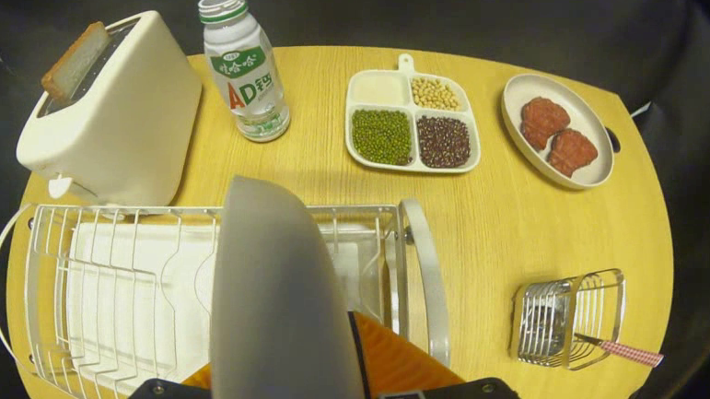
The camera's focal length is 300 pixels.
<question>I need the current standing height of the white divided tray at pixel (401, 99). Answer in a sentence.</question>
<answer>In this pose, the height of the white divided tray at pixel (401, 99) is 0.7 inches.</answer>
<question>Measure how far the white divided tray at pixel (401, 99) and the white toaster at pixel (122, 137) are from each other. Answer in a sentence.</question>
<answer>The real-world distance between the white divided tray at pixel (401, 99) and the white toaster at pixel (122, 137) is approximately 12.2 inches.</answer>
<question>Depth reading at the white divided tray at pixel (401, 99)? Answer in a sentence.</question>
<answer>By my estimate, the white divided tray at pixel (401, 99) is 13.7 inches from the camera.</answer>
